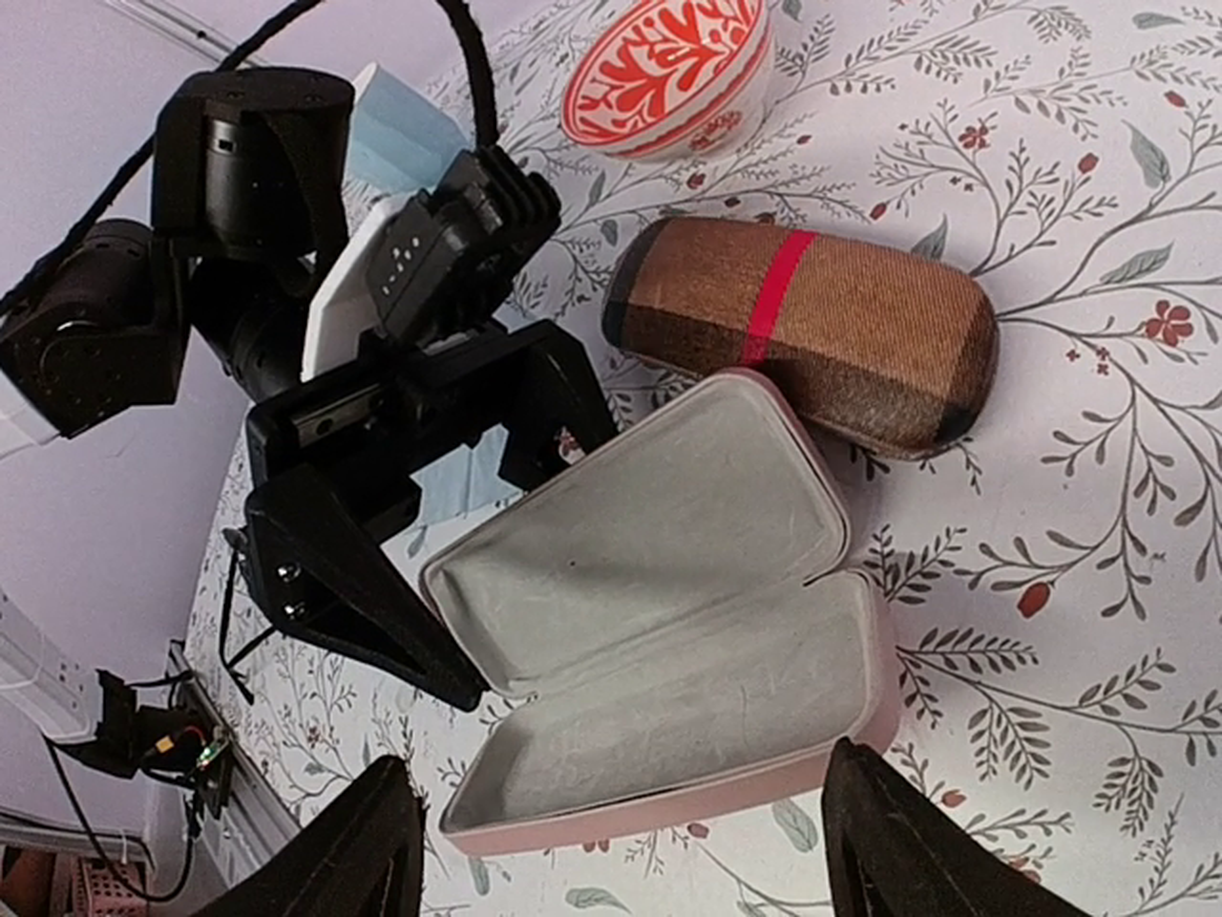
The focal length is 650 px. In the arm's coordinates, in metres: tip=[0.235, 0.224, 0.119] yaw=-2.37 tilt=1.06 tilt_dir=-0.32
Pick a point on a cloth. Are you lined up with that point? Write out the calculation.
Cloth: at (1033, 142)
Where the gripper would land if lowered vertically: (785, 765)
Error right in the picture ~ 0.111 m
Error up in the picture ~ 0.189 m
Picture right, in the arm's axes = (cos(yaw), sin(yaw)) = (cos(-2.37), sin(-2.37)) = (-0.717, -0.697)
Picture up, in the arm's axes = (-sin(yaw), cos(yaw)) = (0.697, -0.717)
Move = error right * picture right + error up * picture up = 0.111 * (-0.717, -0.697) + 0.189 * (0.697, -0.717) = (0.052, -0.213) m
Goal = tip + move = (0.235, 0.224) + (0.052, -0.213) = (0.287, 0.011) m
Distance to move = sqrt(0.052**2 + (-0.213)**2) = 0.219 m
Lined up (within 0.02 m)? 0.219 >= 0.02, so no
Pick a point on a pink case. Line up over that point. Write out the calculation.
Pink case: at (663, 597)
Where the gripper would land if lowered vertically: (785, 765)
Error right in the picture ~ -0.053 m
Error up in the picture ~ 0.054 m
Picture right, in the arm's axes = (cos(yaw), sin(yaw)) = (cos(-2.37), sin(-2.37)) = (-0.717, -0.697)
Picture up, in the arm's axes = (-sin(yaw), cos(yaw)) = (0.697, -0.717)
Move = error right * picture right + error up * picture up = -0.053 * (-0.717, -0.697) + 0.054 * (0.697, -0.717) = (0.076, -0.002) m
Goal = tip + move = (0.235, 0.224) + (0.076, -0.002) = (0.311, 0.222) m
Distance to move = sqrt(0.076**2 + (-0.002)**2) = 0.076 m
Lined up to begin with (within 0.02 m)? 0.076 >= 0.02, so no
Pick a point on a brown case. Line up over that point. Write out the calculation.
Brown case: at (875, 339)
Where the gripper would land if lowered vertically: (785, 765)
Error right in the picture ~ 0.034 m
Error up in the picture ~ 0.109 m
Picture right, in the arm's axes = (cos(yaw), sin(yaw)) = (cos(-2.37), sin(-2.37)) = (-0.717, -0.697)
Picture up, in the arm's axes = (-sin(yaw), cos(yaw)) = (0.697, -0.717)
Move = error right * picture right + error up * picture up = 0.034 * (-0.717, -0.697) + 0.109 * (0.697, -0.717) = (0.052, -0.102) m
Goal = tip + move = (0.235, 0.224) + (0.052, -0.102) = (0.287, 0.122) m
Distance to move = sqrt(0.052**2 + (-0.102)**2) = 0.114 m
Lined up to begin with (within 0.02 m)? 0.114 >= 0.02, so no
